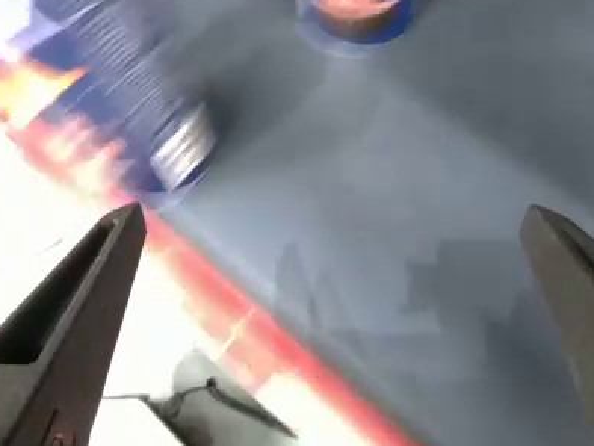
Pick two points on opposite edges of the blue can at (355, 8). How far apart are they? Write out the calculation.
Actual size ≈ 6.8 cm
Edge pixels: (298, 8), (414, 8)
Size in pixels = 414 - 298 = 116 px
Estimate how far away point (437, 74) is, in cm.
27.3
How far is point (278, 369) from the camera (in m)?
0.231
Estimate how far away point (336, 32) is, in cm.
27.8
